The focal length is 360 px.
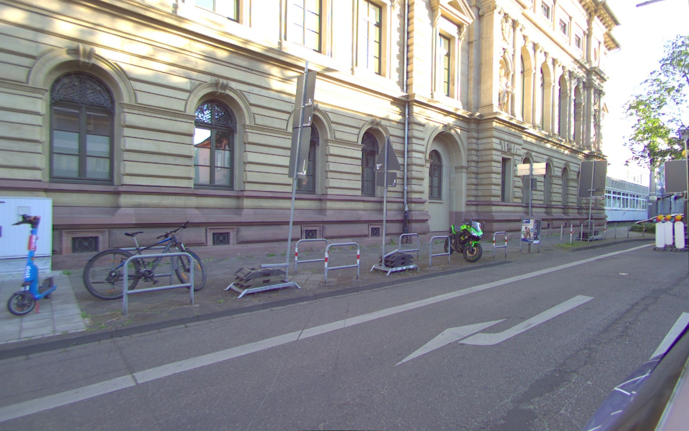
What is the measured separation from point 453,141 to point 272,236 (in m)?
10.5

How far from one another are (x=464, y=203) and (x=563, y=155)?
11078 mm

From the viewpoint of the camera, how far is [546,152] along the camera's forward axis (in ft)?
70.7

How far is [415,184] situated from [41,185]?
38.2 feet

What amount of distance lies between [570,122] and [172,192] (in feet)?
87.1

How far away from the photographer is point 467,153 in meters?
17.0

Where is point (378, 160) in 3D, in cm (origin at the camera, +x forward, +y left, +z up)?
(834, -90, 116)

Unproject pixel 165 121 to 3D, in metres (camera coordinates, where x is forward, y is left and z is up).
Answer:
(8.68, 4.26, 2.10)

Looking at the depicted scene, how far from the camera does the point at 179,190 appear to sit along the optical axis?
8.88 meters

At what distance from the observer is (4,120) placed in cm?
689

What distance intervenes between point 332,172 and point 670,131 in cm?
3055

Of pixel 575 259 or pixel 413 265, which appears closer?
pixel 413 265

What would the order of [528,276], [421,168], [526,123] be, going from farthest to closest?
1. [526,123]
2. [421,168]
3. [528,276]

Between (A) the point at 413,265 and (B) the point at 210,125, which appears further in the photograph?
(B) the point at 210,125

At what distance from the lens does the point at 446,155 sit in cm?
1705

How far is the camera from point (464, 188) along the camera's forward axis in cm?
1701

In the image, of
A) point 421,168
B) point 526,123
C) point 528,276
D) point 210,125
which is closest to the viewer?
point 528,276

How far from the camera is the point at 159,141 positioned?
8616mm

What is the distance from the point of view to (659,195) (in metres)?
46.4

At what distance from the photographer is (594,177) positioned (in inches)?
771

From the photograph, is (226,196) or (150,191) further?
(226,196)

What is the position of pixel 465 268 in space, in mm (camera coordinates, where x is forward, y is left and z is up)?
(9308, -3289, -1428)

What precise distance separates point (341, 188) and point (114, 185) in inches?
266
